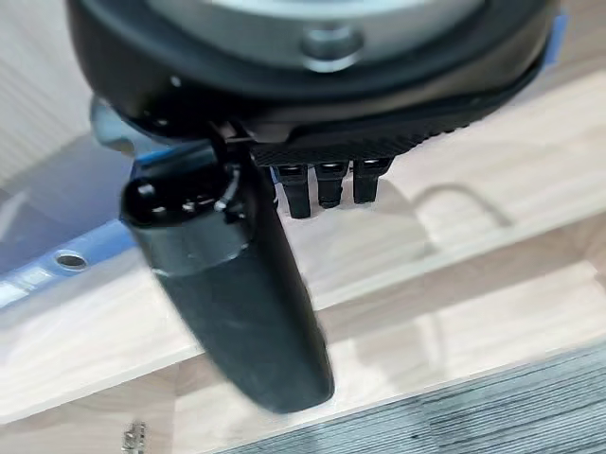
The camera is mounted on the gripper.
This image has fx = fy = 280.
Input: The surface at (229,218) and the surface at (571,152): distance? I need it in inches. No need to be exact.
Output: I'd say 6 in.
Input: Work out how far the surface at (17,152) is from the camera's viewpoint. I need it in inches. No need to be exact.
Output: 15 in, roughly.
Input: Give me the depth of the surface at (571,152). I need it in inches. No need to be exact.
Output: Around 5 in.
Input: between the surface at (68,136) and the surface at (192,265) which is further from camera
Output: The surface at (68,136) is further away.
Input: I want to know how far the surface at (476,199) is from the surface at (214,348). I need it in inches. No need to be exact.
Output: Estimated: 5 in.
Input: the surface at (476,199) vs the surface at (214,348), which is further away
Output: The surface at (476,199) is the more distant one.
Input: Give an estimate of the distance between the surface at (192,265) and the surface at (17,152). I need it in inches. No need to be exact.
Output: That's roughly 19 in.
